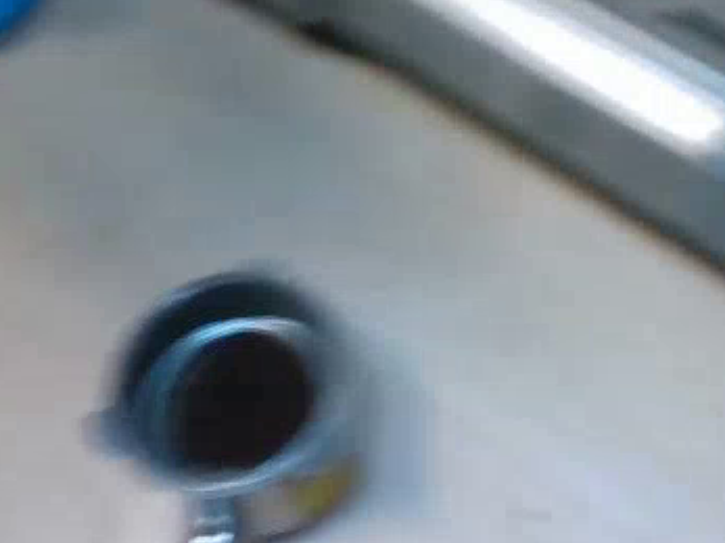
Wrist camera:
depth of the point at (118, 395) 309 millimeters
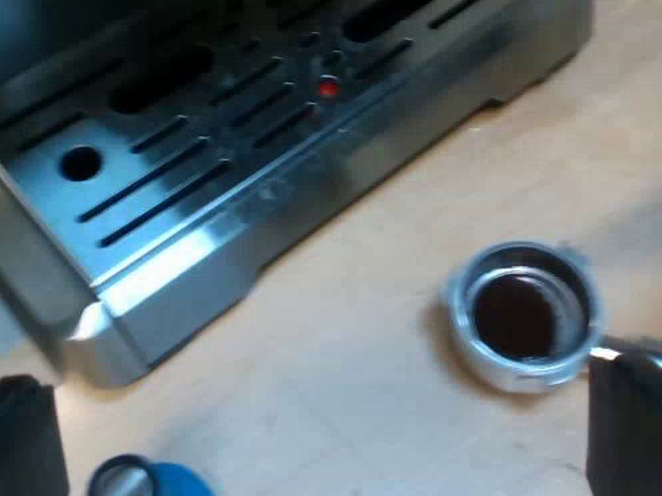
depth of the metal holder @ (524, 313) 350 millimeters
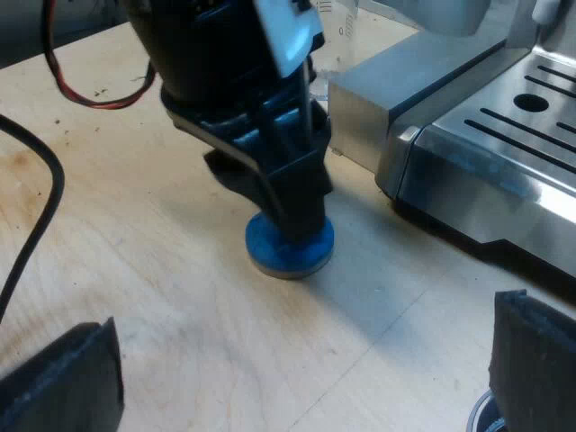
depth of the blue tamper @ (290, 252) 297 millimeters
